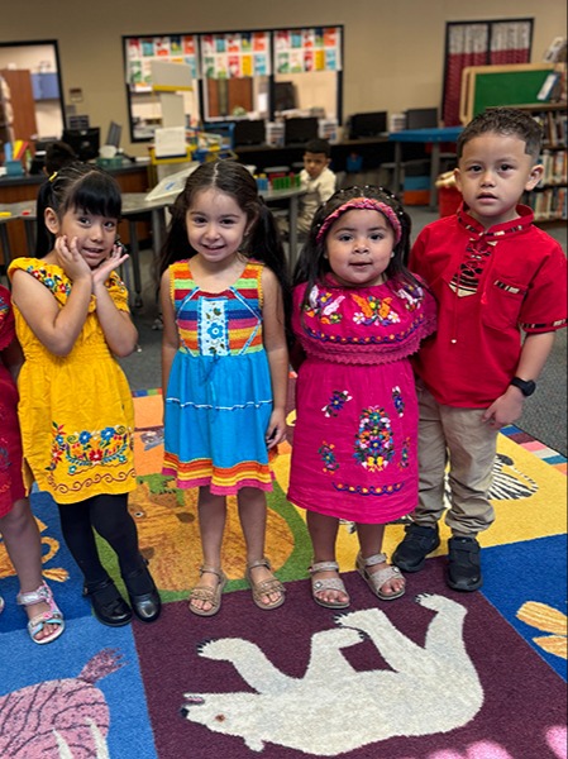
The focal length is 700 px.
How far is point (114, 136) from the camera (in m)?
5.180
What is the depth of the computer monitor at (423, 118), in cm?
743.8
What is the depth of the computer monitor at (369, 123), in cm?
733.2
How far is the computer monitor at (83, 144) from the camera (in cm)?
477.3
